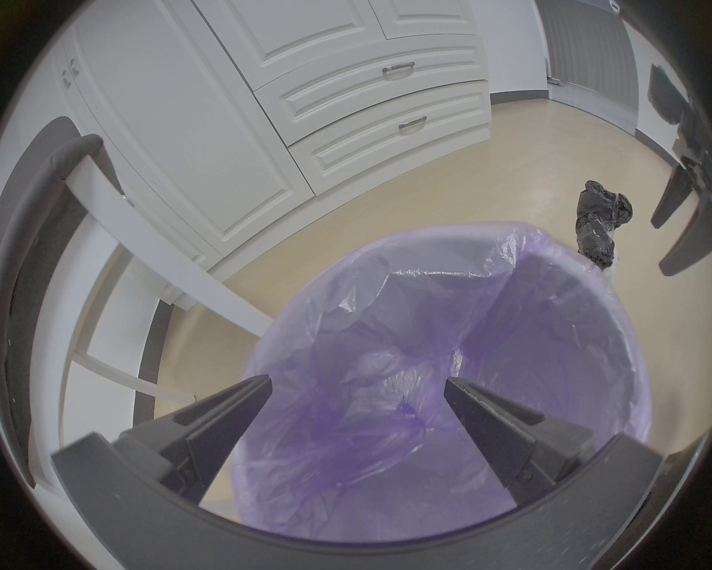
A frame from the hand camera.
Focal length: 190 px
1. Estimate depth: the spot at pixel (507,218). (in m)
~0.372 m
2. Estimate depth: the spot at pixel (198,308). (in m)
~0.681 m
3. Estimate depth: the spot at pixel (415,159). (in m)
~0.609 m
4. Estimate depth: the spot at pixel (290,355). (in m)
~0.115 m
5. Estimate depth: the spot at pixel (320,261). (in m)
~0.531 m
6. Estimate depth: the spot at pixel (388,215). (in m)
~0.532 m
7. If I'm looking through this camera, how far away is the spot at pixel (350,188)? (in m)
~0.626 m
